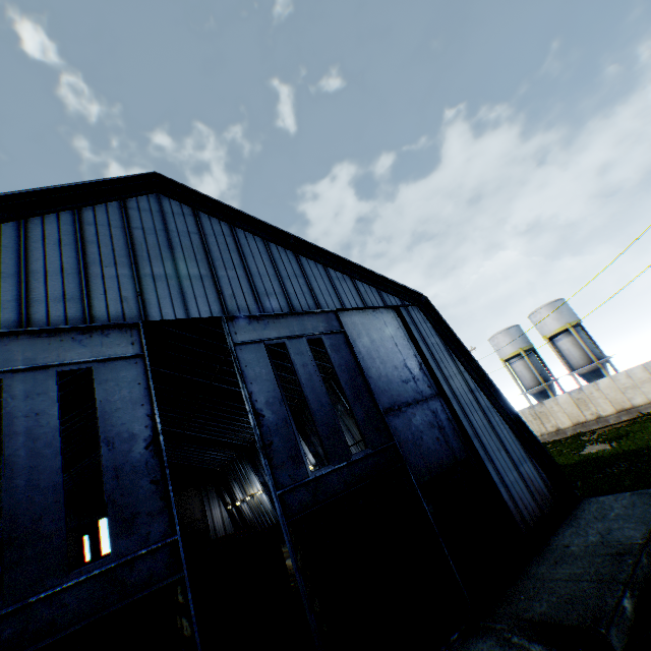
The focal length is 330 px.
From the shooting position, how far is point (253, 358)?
1023 centimetres

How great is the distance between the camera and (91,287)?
9133 mm

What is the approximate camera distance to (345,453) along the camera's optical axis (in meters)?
10.0

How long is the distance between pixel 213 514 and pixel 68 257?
4922 cm

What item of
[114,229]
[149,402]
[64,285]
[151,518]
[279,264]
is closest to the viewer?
[151,518]

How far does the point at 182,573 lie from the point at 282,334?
22.3 ft

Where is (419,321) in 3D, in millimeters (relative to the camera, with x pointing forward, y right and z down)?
(15914, 4600, -174)

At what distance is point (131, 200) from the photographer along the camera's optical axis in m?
11.4

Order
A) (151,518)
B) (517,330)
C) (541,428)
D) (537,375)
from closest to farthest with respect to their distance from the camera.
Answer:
(151,518) < (541,428) < (537,375) < (517,330)

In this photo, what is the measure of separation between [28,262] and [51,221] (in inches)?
66.6

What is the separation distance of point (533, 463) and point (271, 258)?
1442cm

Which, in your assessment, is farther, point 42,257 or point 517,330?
point 517,330

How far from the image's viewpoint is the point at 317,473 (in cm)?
923

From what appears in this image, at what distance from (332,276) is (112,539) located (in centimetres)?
1129

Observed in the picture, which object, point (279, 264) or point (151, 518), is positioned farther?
point (279, 264)

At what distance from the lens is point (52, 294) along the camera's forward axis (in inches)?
336

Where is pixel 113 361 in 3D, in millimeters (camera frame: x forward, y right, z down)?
(8250, -5375, 915)

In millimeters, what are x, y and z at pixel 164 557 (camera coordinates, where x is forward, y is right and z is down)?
(6738, -3338, 4812)

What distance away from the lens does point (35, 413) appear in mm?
6977

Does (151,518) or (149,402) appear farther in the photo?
(149,402)

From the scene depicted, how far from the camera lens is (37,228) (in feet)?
30.5

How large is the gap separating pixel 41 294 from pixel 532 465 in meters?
18.7

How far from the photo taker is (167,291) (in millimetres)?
10211
